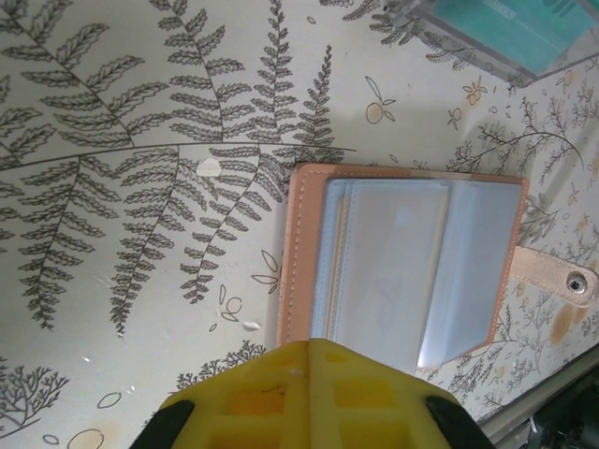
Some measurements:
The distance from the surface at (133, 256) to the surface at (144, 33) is 2.3 inches.
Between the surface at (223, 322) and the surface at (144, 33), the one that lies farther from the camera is the surface at (223, 322).
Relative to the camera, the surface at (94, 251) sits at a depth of 3.8 inches.
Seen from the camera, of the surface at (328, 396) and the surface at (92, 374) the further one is the surface at (92, 374).
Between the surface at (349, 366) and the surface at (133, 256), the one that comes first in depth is the surface at (349, 366).
